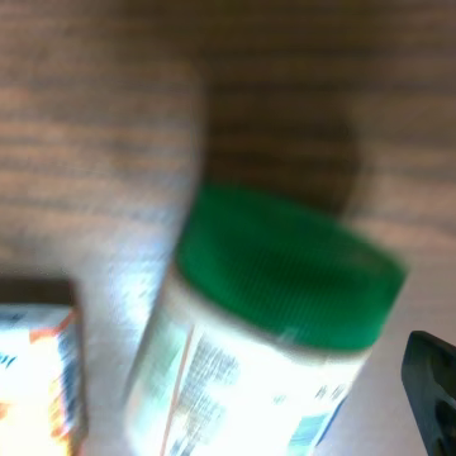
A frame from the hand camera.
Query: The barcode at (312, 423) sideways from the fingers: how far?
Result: right 36 mm
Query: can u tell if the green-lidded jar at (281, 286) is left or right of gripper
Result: right
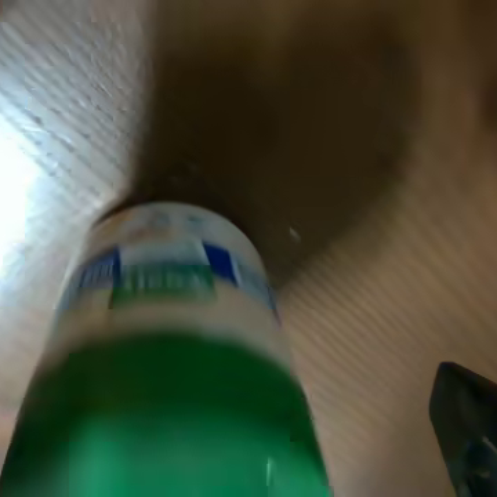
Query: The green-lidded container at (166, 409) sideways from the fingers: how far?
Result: left 5 mm
